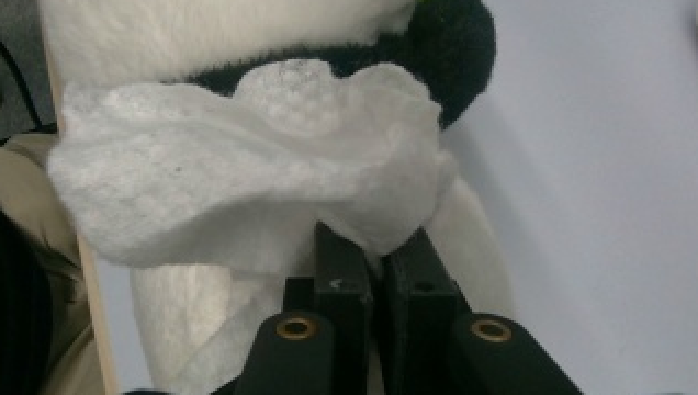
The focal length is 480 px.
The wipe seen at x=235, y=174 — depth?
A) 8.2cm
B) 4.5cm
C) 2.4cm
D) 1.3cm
A
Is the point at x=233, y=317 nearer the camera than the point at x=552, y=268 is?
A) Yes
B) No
A
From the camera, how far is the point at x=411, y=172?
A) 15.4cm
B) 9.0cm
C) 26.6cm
B
